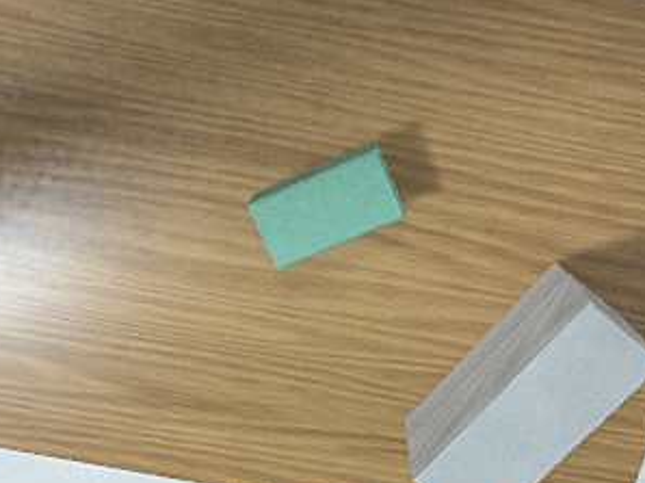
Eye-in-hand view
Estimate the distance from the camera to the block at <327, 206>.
10.8 inches
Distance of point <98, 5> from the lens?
11.1 inches
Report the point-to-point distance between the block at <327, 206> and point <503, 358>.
3.5 inches
